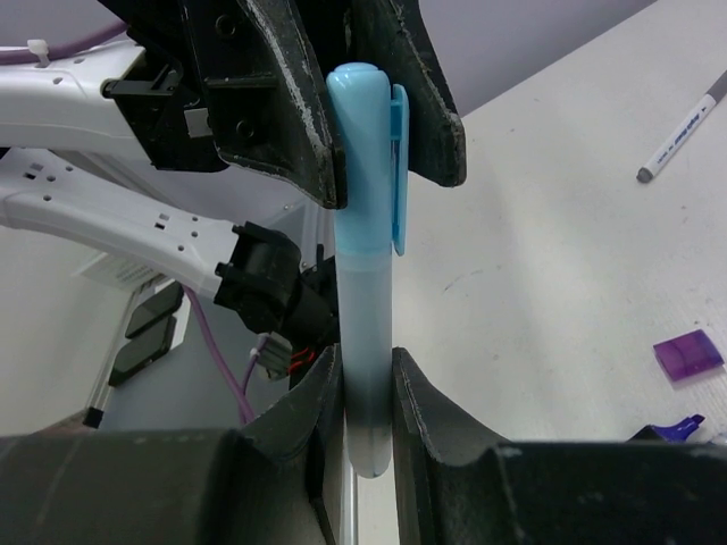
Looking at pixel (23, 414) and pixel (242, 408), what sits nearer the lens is pixel (242, 408).
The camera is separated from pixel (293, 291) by 17.5 inches.
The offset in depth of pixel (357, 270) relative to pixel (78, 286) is -30.9 inches.
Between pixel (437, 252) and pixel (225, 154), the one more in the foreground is pixel (225, 154).
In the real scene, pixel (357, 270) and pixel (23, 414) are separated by 36.2 inches, point to point.
